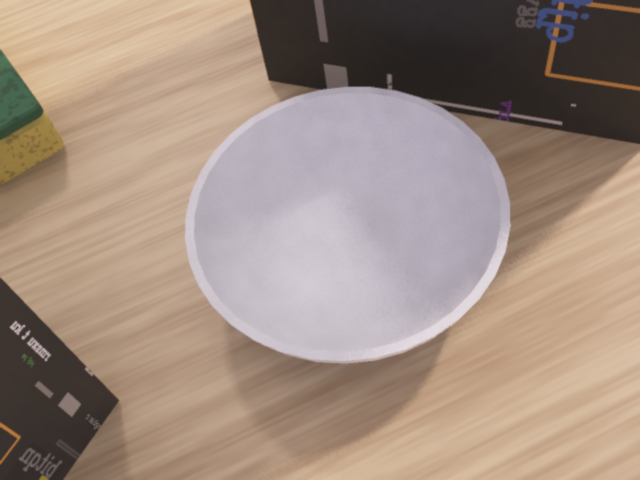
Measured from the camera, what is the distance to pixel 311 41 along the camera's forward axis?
30.0cm

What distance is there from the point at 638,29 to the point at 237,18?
0.178m

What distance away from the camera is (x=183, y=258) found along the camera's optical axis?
288mm

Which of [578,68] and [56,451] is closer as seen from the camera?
[56,451]

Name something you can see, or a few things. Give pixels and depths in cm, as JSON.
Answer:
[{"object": "bowl", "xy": [347, 224], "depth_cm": 28.3}]

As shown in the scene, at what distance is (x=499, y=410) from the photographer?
9.67 inches

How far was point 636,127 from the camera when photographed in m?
0.285

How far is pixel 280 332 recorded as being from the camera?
251 mm

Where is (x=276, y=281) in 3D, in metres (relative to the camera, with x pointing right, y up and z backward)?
(-0.015, -0.015, -0.274)

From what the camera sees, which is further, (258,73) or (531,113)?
(258,73)

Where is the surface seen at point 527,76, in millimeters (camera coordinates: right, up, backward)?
(75, 59, -280)

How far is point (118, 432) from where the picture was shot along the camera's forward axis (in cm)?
25.6

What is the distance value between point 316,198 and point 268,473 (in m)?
0.102

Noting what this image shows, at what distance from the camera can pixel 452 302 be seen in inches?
9.77

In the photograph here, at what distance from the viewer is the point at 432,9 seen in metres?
0.268

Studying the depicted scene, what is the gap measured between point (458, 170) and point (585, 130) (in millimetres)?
59

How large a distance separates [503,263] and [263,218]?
88 millimetres

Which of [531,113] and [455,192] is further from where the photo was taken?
[531,113]
